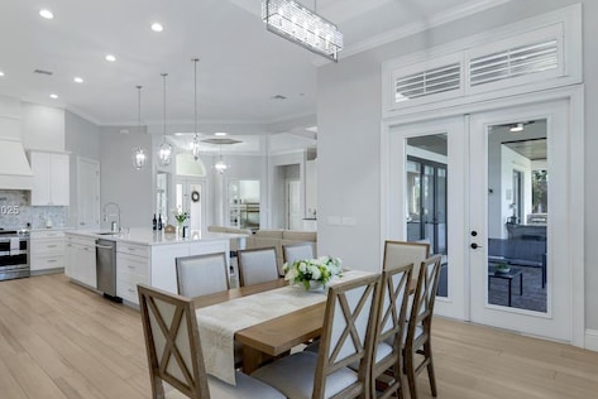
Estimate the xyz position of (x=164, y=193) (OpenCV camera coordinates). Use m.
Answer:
(-3.65, -0.15, 9.66)

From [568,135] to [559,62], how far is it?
642 millimetres

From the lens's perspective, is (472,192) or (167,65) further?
(167,65)

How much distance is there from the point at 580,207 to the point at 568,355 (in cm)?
124

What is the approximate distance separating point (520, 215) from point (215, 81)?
4573 mm

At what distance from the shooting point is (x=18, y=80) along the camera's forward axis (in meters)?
5.49

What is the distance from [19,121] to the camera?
6382mm

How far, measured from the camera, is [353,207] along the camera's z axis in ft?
15.5

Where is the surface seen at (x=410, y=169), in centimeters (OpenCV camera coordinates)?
(126, -34, 442)

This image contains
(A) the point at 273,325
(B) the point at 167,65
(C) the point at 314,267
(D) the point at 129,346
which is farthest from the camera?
(B) the point at 167,65

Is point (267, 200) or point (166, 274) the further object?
point (267, 200)

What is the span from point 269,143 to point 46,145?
17.1ft

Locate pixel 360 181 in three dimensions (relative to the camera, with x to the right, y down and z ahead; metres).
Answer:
(0.74, -0.22, 4.65)

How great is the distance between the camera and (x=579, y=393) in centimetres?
264

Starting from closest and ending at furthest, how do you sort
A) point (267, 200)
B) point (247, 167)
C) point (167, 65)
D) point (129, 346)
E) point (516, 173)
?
point (129, 346), point (516, 173), point (167, 65), point (267, 200), point (247, 167)

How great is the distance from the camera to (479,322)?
3.93 m

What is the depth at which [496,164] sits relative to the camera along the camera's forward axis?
3925 mm

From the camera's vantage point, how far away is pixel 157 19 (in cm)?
387

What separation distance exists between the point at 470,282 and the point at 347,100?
8.32 ft

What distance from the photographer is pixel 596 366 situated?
3049mm

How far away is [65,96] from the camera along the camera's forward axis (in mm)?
6427

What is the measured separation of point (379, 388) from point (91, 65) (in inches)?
210

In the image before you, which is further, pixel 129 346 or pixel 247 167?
pixel 247 167
